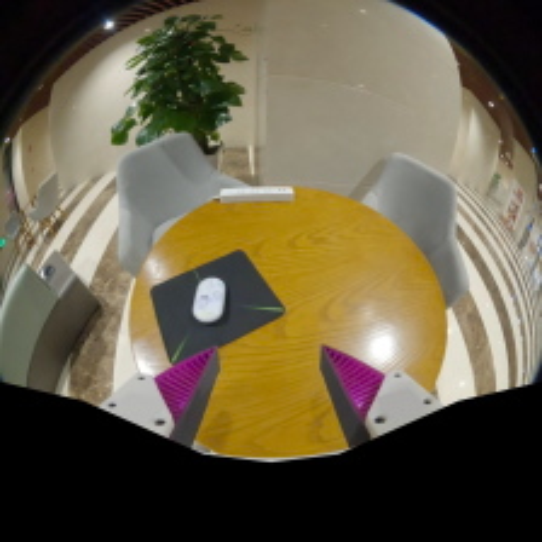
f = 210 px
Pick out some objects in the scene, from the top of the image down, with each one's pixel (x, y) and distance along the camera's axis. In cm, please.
1. gray chair: [163, 180]; 98.2 cm
2. white power strip: [252, 194]; 64.7 cm
3. gray chair: [419, 199]; 93.9 cm
4. white computer mouse: [211, 291]; 40.7 cm
5. black mouse pad: [252, 306]; 42.0 cm

